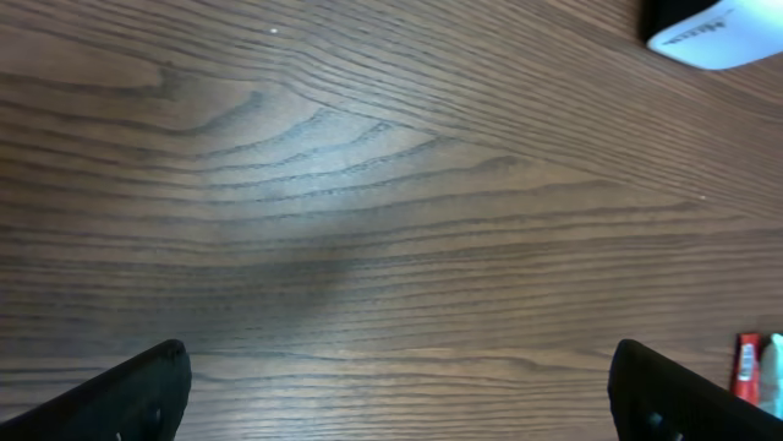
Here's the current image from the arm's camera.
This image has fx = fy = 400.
Tell me the distance from the camera to the printed barcode at [746, 354]. 364 mm
How far do the fingertips need to slide left or right to match up with the printed barcode at [746, 354]? 327 mm to the right
